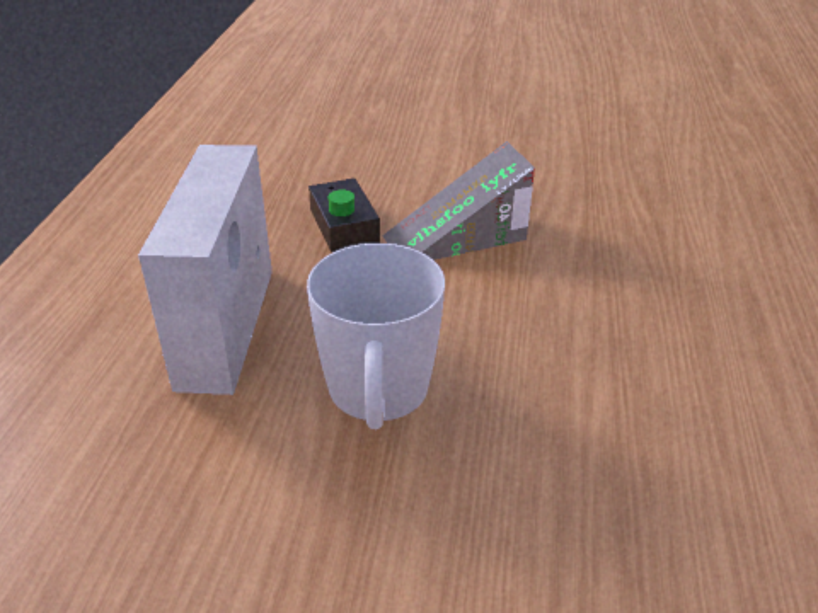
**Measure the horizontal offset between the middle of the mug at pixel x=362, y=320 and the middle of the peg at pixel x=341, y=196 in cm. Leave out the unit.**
18.5

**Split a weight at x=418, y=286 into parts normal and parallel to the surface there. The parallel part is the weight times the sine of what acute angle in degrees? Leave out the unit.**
86

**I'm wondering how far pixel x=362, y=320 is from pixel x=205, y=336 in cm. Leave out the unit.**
10.7

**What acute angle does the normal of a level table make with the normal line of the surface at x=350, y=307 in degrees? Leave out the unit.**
84

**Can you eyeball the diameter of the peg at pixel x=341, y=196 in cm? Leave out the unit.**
2.1

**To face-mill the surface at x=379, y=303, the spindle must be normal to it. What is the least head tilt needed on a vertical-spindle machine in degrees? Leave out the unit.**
84

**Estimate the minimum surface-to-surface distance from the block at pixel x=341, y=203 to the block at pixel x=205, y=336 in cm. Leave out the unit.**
5.3

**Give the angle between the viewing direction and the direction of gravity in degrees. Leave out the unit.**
52

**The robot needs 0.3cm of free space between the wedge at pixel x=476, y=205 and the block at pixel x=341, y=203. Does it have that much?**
yep

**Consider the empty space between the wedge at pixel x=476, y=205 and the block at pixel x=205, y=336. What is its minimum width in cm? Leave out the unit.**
10.0

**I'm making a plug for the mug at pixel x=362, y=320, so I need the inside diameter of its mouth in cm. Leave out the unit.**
8.0

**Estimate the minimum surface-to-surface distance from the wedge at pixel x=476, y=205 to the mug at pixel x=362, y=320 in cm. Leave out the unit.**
10.2

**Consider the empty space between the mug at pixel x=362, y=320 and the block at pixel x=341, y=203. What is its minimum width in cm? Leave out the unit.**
12.4

